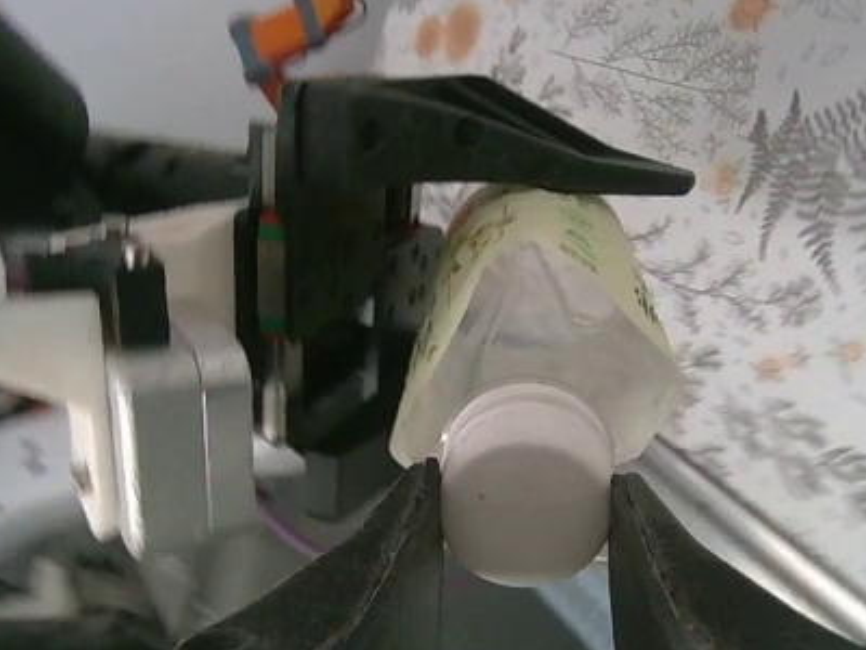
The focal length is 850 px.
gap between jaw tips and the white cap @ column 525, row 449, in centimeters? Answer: 1.5 centimeters.
